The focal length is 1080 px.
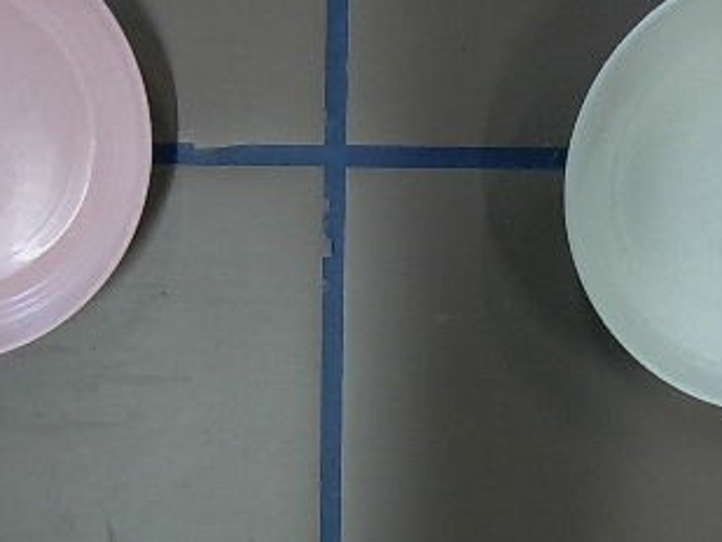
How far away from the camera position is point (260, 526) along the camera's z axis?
0.520m

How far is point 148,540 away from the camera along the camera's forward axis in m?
0.522

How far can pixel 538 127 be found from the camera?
1.623 ft

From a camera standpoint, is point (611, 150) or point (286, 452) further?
point (286, 452)

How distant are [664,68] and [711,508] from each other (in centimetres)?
21.0

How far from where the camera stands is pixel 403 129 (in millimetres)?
495

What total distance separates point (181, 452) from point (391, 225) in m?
0.147

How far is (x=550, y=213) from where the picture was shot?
500 millimetres

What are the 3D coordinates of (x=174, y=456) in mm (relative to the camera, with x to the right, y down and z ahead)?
(-89, 89, 516)

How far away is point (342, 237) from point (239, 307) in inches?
2.30

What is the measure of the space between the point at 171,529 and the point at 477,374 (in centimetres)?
16.5

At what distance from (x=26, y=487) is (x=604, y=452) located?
0.276 metres

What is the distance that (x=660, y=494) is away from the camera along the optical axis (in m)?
0.517

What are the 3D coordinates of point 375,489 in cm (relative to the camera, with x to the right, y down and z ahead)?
(0.7, 10.5, 51.7)

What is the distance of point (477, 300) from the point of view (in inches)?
19.90

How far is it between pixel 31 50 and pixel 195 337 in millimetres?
150

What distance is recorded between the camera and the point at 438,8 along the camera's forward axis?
488 millimetres

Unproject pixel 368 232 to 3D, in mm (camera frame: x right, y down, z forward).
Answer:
(3, -18, 502)

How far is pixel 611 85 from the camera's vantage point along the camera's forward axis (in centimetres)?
46.6

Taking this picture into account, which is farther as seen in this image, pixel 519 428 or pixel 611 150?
pixel 519 428
